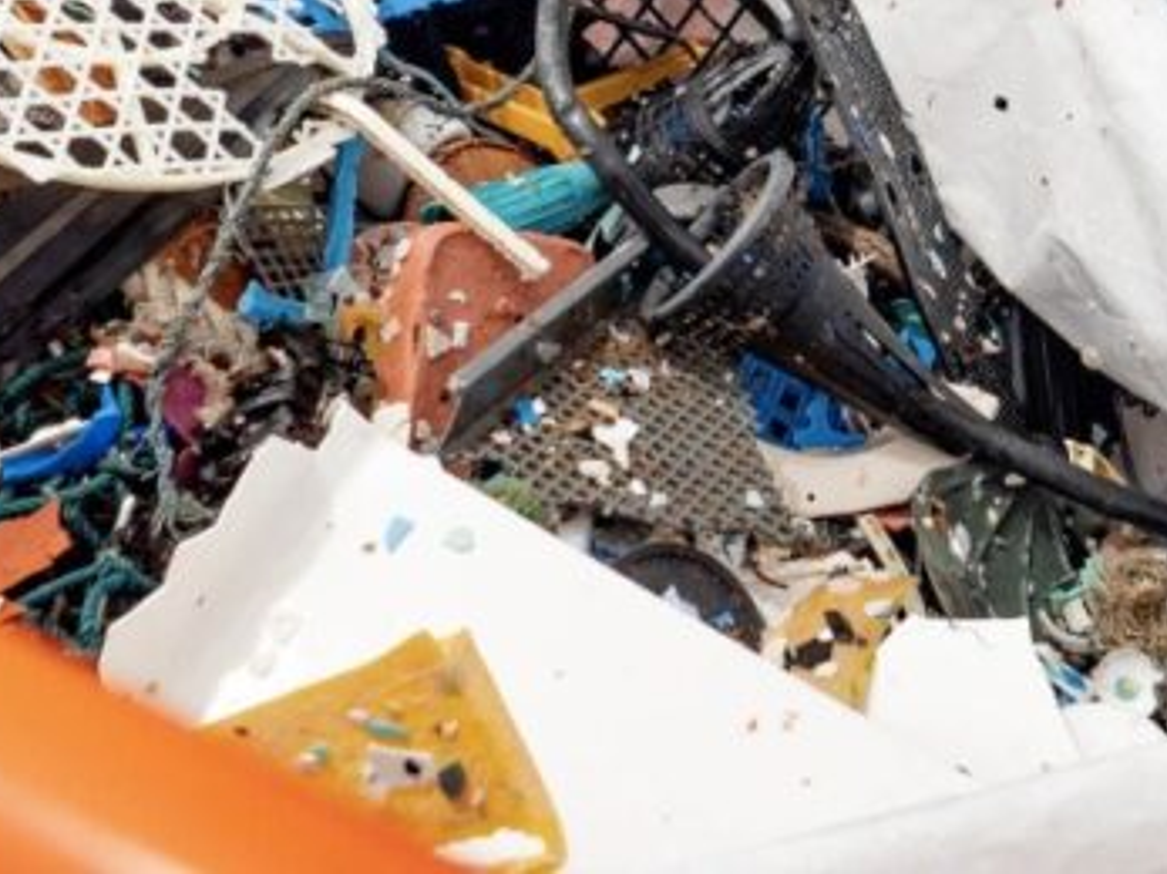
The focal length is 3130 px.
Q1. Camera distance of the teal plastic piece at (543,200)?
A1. 228.9 centimeters

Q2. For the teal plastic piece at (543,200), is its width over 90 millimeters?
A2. no

